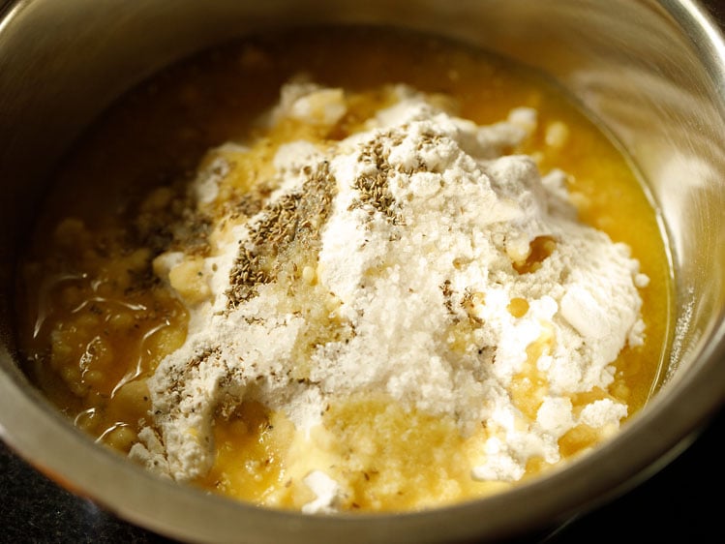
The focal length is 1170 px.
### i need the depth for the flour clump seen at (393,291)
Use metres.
Looks like 0.261 metres.

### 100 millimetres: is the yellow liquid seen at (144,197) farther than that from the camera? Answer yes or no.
yes

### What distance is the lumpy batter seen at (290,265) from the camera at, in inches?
About 10.6 inches.

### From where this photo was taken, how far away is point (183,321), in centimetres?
28.1 centimetres or so.

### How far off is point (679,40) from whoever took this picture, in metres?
Roughly 0.281 metres from the viewpoint.

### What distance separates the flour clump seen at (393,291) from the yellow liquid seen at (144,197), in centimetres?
About 8.4 centimetres.

